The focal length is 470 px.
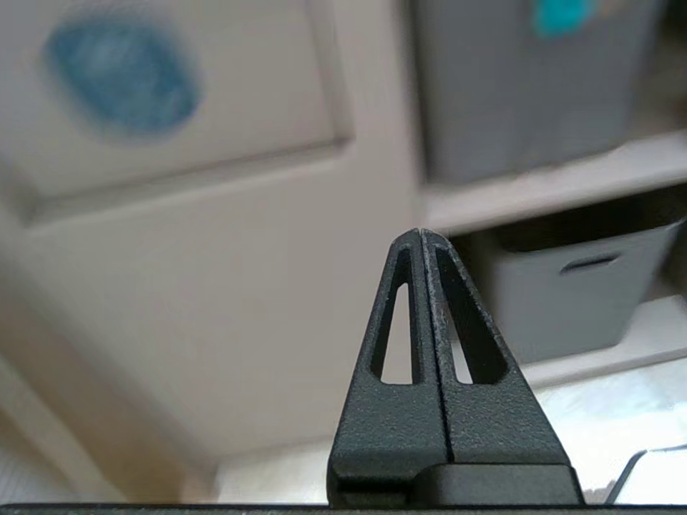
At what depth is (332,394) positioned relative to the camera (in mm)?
726

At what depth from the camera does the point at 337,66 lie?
37.7 centimetres

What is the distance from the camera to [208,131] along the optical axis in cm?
41.8

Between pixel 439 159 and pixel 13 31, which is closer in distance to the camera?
pixel 13 31

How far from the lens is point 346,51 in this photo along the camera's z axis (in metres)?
0.366

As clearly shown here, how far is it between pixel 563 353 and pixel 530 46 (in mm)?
554

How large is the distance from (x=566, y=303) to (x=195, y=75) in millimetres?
579

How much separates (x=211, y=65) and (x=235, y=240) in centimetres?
17.4

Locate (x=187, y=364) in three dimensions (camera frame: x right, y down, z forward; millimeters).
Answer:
(-203, 139, 629)

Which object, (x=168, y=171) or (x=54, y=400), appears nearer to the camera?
(x=168, y=171)

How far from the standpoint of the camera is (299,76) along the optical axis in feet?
1.277

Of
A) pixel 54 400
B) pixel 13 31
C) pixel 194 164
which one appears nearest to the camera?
pixel 13 31

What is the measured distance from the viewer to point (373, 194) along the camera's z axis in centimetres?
46.4

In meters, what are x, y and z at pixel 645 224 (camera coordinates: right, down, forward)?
(0.440, -0.049, 0.656)

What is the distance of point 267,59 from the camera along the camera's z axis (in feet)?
1.233

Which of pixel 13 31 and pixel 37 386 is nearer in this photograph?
pixel 13 31

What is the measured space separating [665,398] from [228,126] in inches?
31.77

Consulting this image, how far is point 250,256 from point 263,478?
19.57 inches

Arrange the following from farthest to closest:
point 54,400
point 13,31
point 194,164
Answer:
point 54,400 > point 194,164 > point 13,31

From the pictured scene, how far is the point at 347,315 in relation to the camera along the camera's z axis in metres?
0.591

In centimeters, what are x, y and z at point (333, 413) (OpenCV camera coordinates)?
(-1.7, 25.3, 77.0)

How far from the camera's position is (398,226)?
0.496 metres

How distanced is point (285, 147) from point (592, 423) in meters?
0.680
